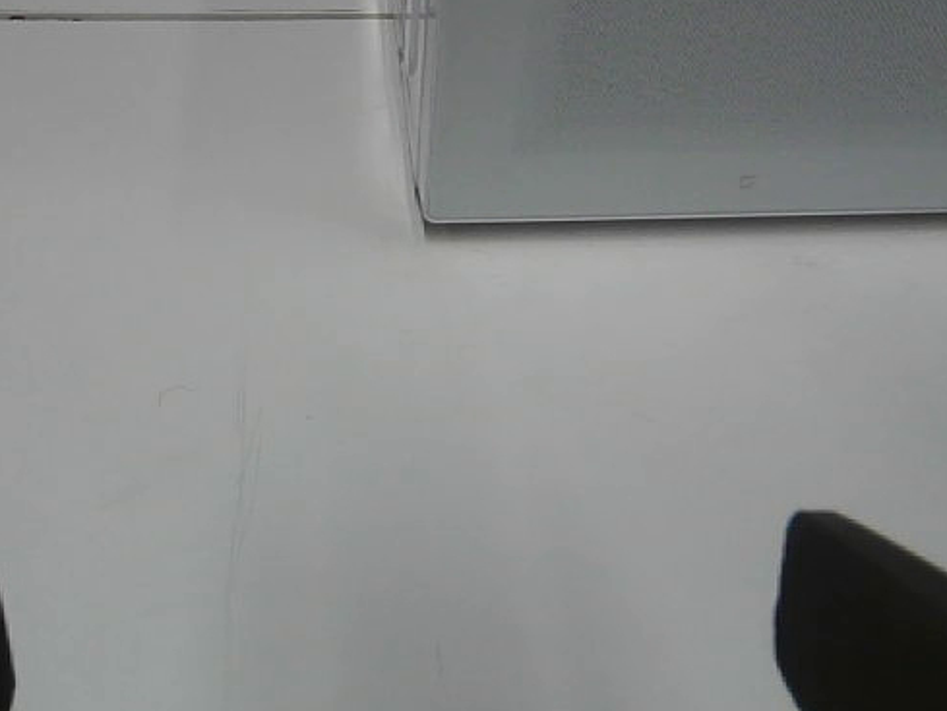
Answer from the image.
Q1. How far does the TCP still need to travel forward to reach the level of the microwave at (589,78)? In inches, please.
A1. 15.5 inches from the fingertips.

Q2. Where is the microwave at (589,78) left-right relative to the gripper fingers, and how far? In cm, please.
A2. Close to 10.2 centimetres right.

